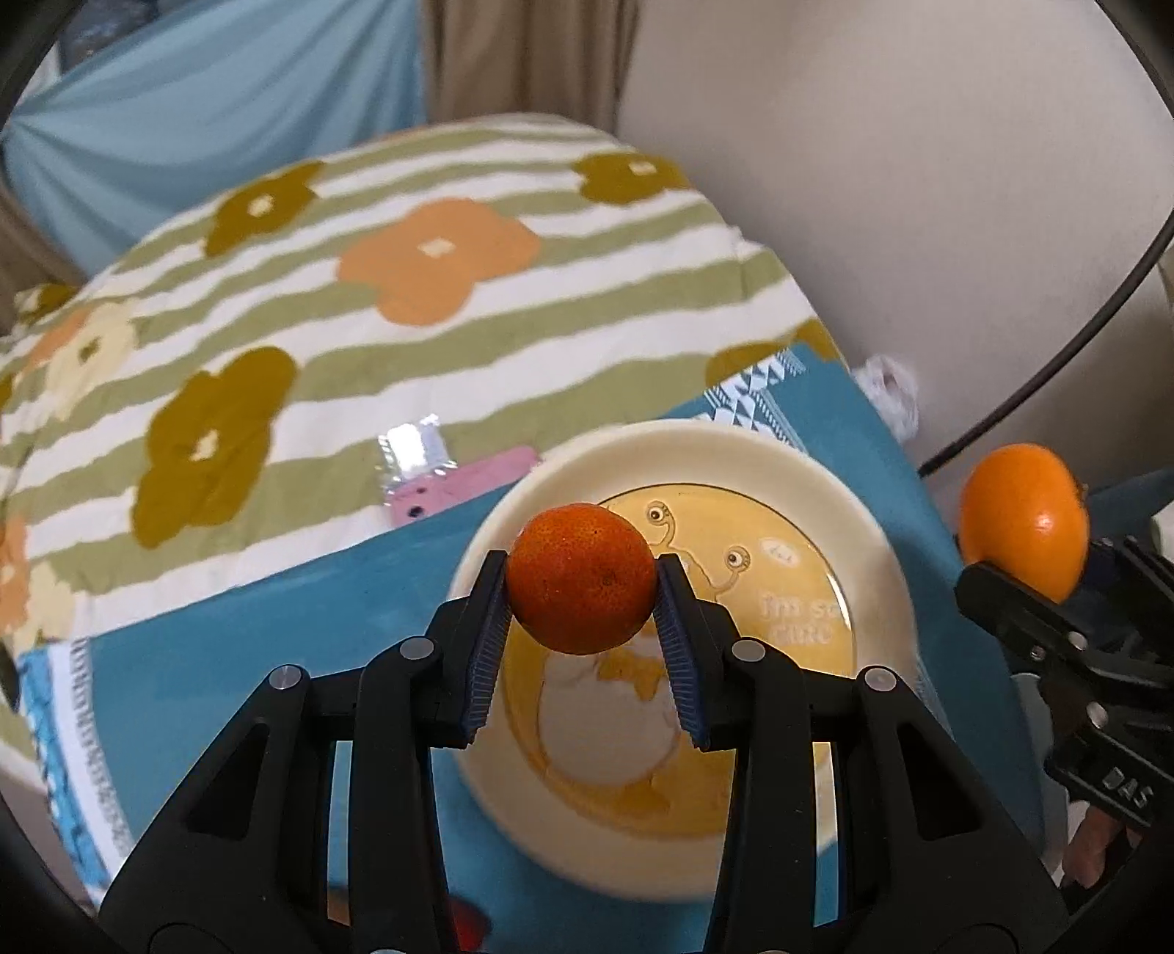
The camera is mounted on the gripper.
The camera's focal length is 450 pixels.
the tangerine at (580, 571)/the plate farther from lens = the plate
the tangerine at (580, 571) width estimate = 0.035 metres
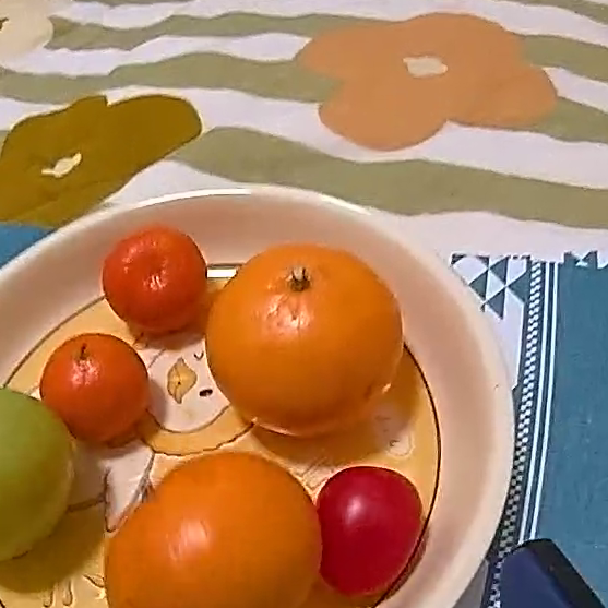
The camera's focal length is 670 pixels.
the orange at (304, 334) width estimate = 0.056 metres
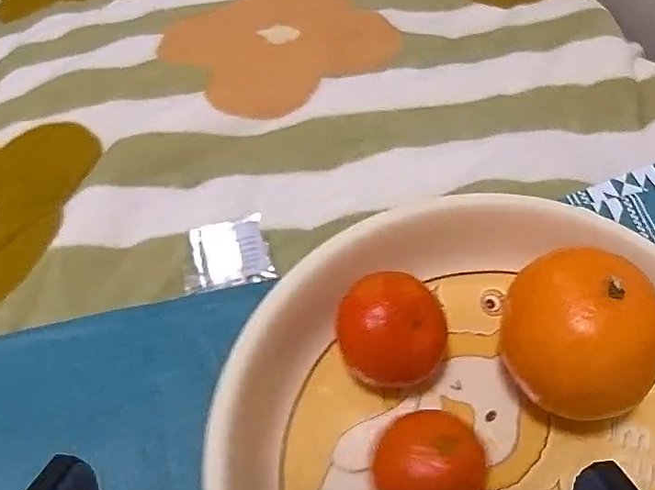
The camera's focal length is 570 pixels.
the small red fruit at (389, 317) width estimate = 0.036 metres
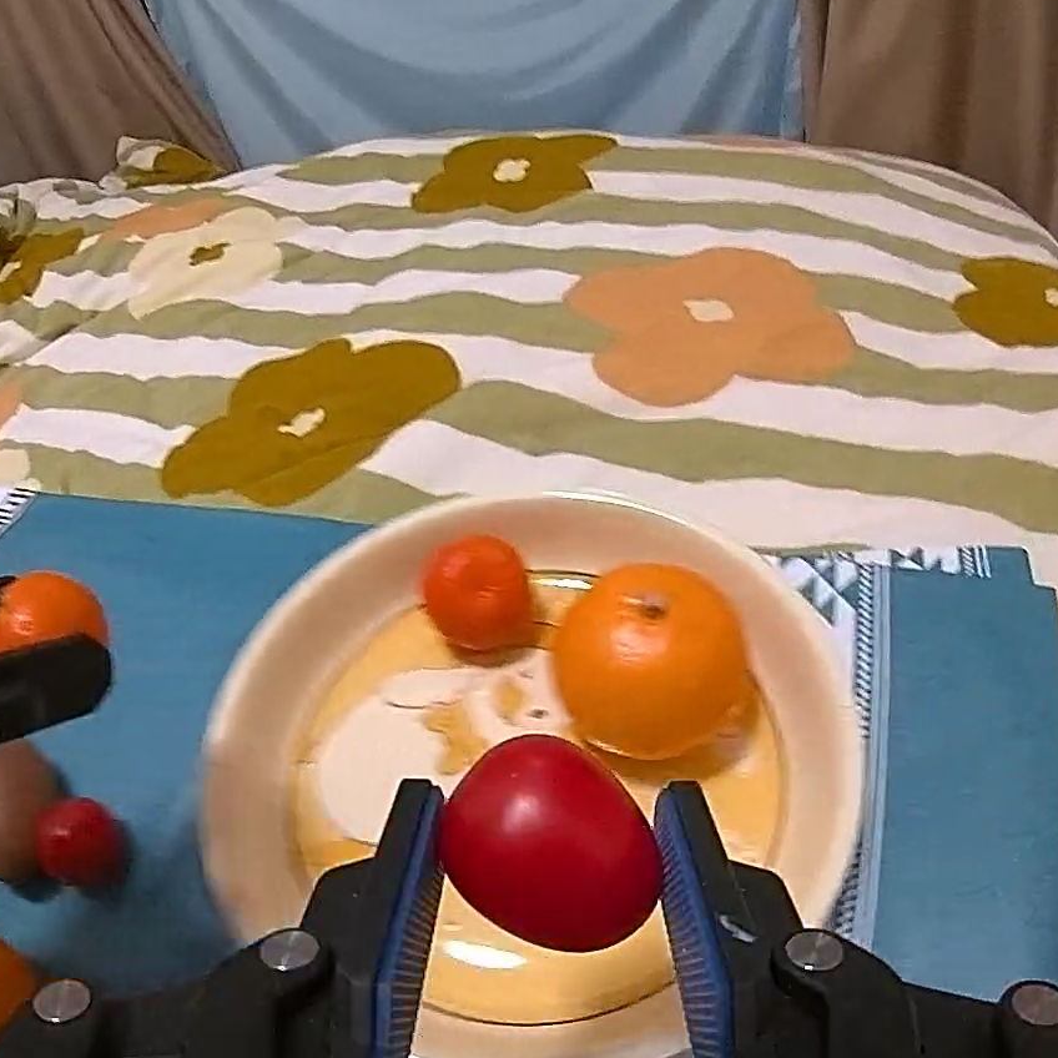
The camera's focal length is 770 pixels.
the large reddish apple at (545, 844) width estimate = 0.034 metres
